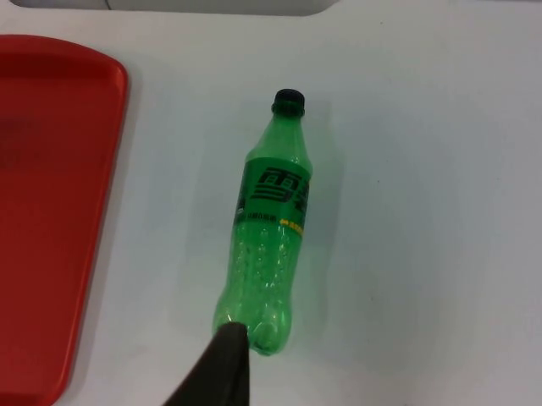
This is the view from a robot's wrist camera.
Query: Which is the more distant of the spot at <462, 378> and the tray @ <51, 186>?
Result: tray @ <51, 186>
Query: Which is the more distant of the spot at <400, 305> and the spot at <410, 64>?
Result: spot at <410, 64>
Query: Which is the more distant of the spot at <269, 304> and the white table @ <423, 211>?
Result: white table @ <423, 211>
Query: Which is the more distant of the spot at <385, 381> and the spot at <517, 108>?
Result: spot at <517, 108>
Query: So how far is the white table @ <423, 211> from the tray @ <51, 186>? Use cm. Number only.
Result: 35.7
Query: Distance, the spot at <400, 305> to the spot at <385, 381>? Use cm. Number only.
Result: 6.4
